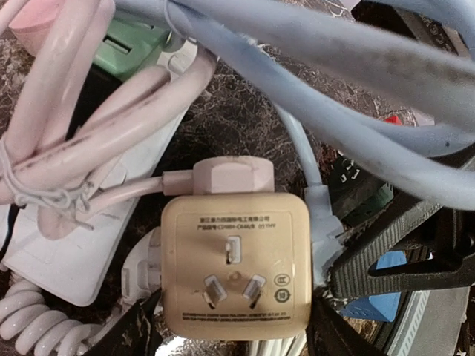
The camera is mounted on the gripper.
If you cut out the white power strip at x=68, y=266 and the beige cube socket at x=236, y=268 and pasted them in a row reversing their left-to-right order, which would be leftmost, the beige cube socket at x=236, y=268 or the white power strip at x=68, y=266? Answer: the beige cube socket
Using clock directions with 12 straight ahead, is the white power strip at x=68, y=266 nearer 9 o'clock or 3 o'clock for someone behind the camera facing the same way? Answer: 9 o'clock
